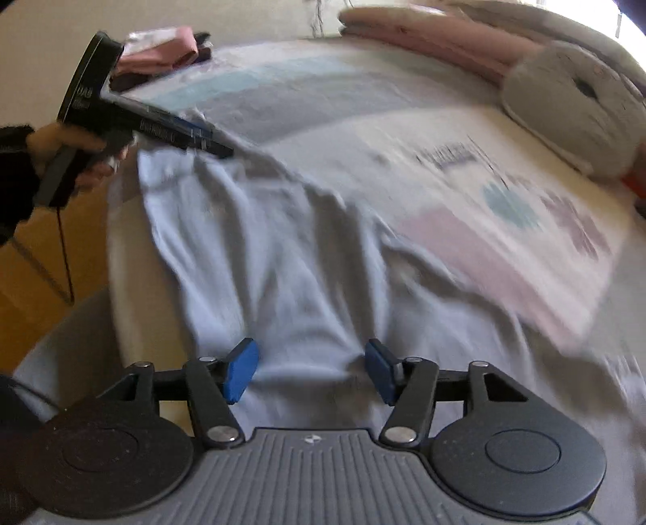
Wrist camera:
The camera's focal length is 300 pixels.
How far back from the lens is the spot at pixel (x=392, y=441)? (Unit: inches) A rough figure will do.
2 inches
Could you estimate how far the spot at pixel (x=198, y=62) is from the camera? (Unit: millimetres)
646 millimetres
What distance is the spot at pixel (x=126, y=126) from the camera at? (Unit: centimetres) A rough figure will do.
19 centimetres
